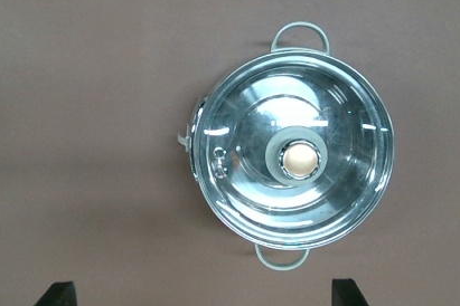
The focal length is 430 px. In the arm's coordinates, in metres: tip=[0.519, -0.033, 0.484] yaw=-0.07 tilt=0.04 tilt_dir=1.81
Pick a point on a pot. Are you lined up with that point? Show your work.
Pot: at (293, 150)
Going straight down, the gripper lands at: (226, 150)
Offset right in the picture ≈ 0.076 m
Offset up in the picture ≈ 0.012 m
Picture right, in the arm's axes = (cos(yaw), sin(yaw)) = (cos(-0.07), sin(-0.07)) = (0.998, -0.070)
Picture up, in the arm's axes = (-sin(yaw), cos(yaw)) = (0.070, 0.998)
Move = offset right × picture right + offset up × picture up = 0.076 × (0.998, -0.070) + 0.012 × (0.070, 0.998) = (0.077, 0.007) m
New position = tip + move = (0.519, -0.033) + (0.077, 0.007) = (0.596, -0.026) m
Length of the move = √(0.077² + 0.007²) = 0.077 m
Lined up (within 0.02 m)? 0.077 ≥ 0.02, so no
